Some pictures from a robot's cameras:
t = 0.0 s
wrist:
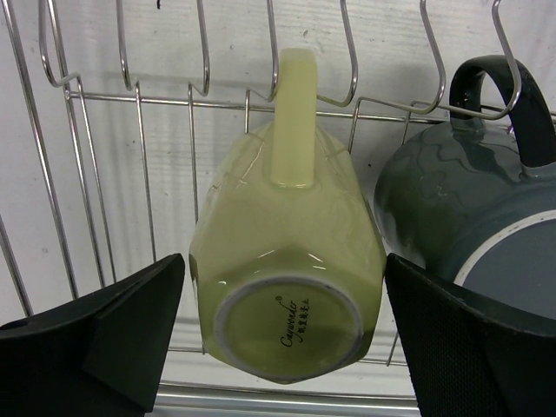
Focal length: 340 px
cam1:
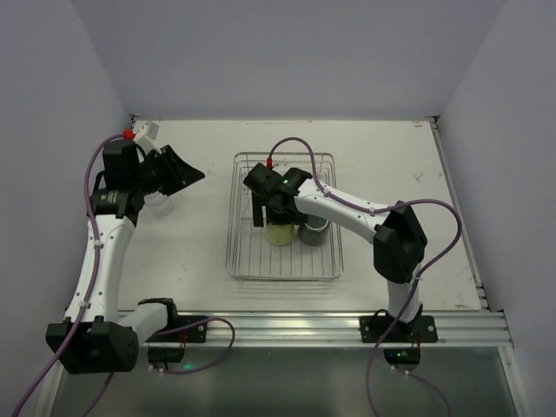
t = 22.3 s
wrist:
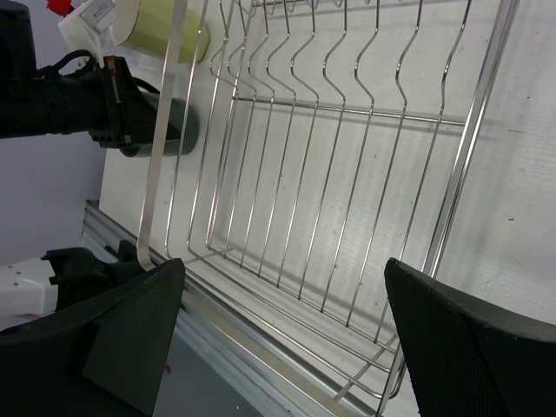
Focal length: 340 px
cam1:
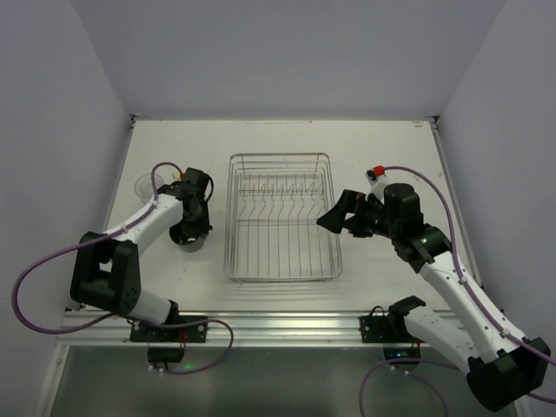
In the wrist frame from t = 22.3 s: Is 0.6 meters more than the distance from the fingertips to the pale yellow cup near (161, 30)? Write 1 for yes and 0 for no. 1
